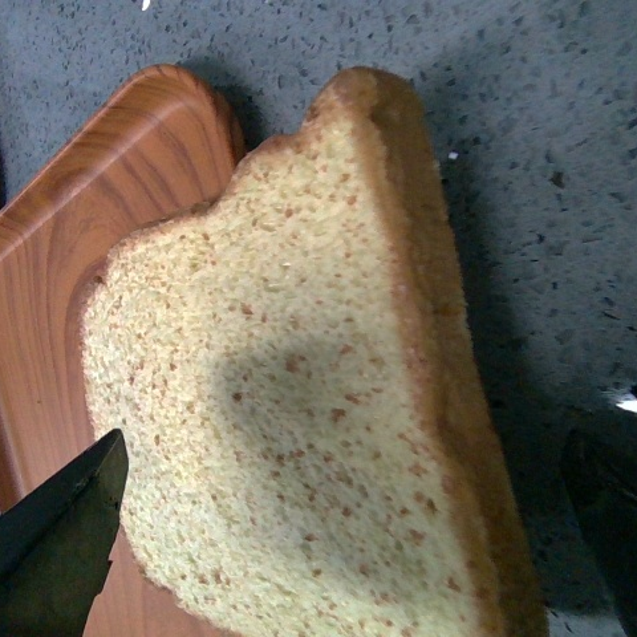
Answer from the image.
In which vertical direction, as seen in the image, should the gripper move to get farther from the orange wood-grain tray seen at <161, 149>? Answer in JSON. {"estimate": "down"}
Can you say whether moving the gripper left would take it away from the orange wood-grain tray seen at <161, 149>? Answer in JSON. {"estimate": false}
